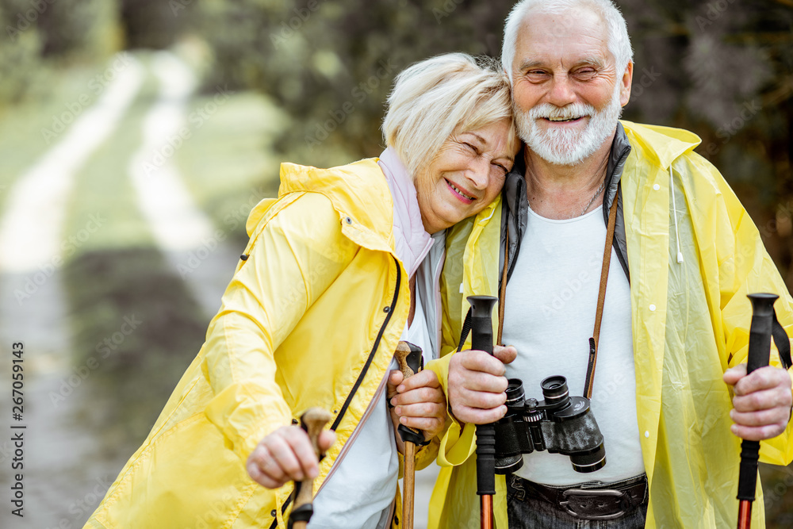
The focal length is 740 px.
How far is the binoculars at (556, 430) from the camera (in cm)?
210.5
